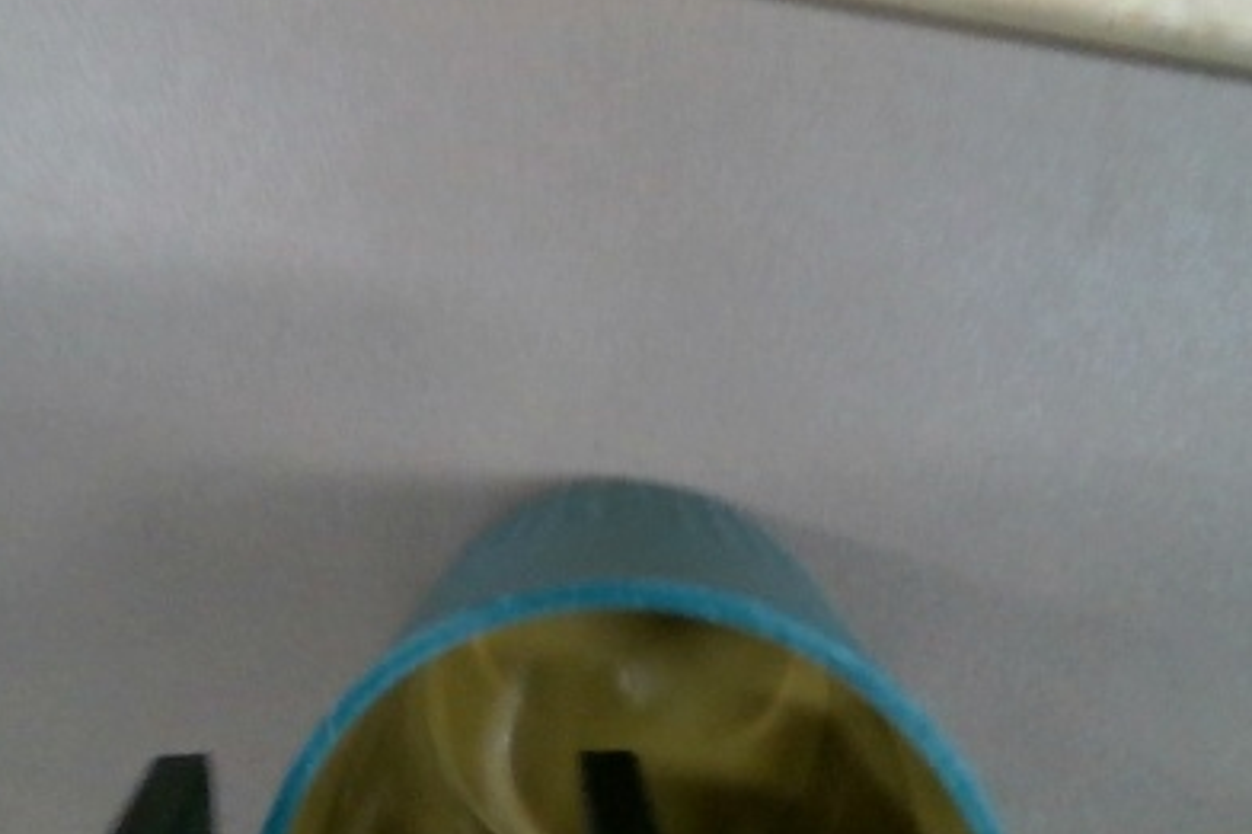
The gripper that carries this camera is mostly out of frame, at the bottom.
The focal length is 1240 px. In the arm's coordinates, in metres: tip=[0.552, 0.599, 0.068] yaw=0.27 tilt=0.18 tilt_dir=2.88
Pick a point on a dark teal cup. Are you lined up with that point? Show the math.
Dark teal cup: at (637, 541)
Spot straight below the gripper: (445, 718)
Gap right in the picture ≈ 0.032 m
Gap up in the picture ≈ 0.035 m
Picture right, in the arm's axes = (cos(yaw), sin(yaw)) = (cos(0.27), sin(0.27)) = (0.964, 0.267)
Picture up, in the arm's axes = (-sin(yaw), cos(yaw)) = (-0.267, 0.964)
Move = gap right × picture right + gap up × picture up = 0.032 × (0.964, 0.267) + 0.035 × (-0.267, 0.964) = (0.022, 0.042) m
New position = tip + move = (0.552, 0.599) + (0.022, 0.042) = (0.574, 0.641) m
Length of the move = √(0.022² + 0.042²) = 0.047 m
Lined up (within 0.02 m)? 0.047 ≥ 0.02, so no
